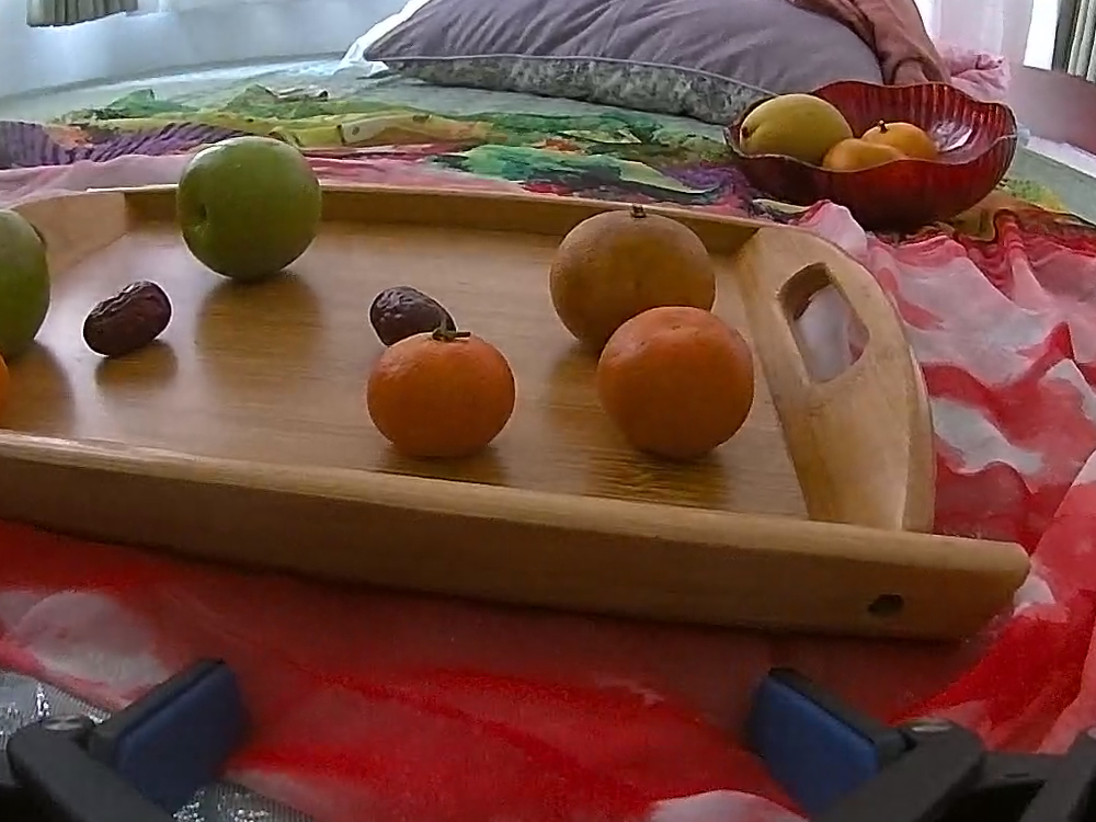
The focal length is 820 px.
Q1. Tell me the width of the orange located at <674, 376> in the real world.
[a] 0.064m
[b] 0.039m
[c] 0.024m
A1. b

Q2. As seen in the photo, which lies farther from the camera: the purple pillow or the apple located at <248, 193>?
[a] the purple pillow
[b] the apple
A2. a

Q3. checking depth order, the orange located at <674, 376> or the red bowl nearer the camera?
[a] the red bowl
[b] the orange
A3. b

